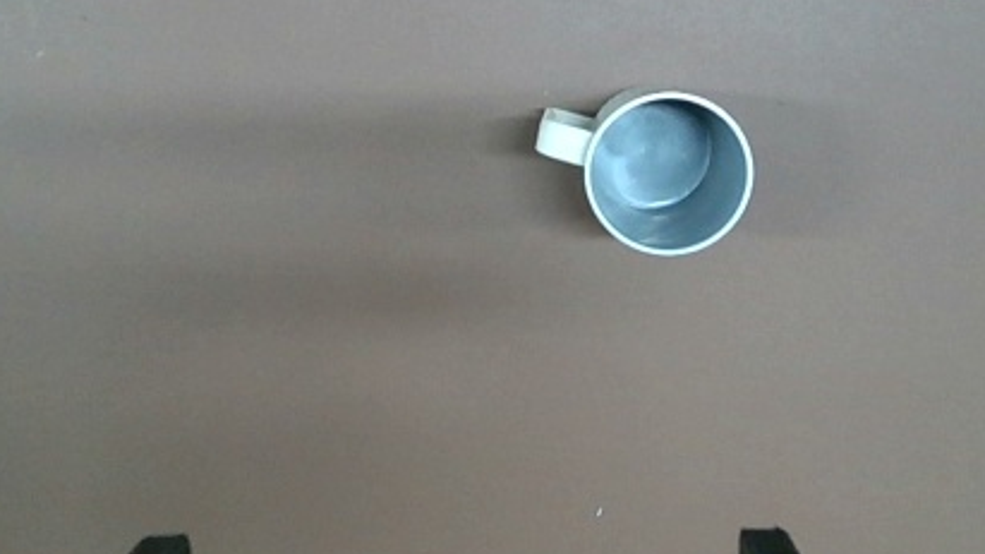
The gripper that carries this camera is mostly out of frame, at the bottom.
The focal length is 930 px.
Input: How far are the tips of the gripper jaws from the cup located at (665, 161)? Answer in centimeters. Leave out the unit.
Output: 40
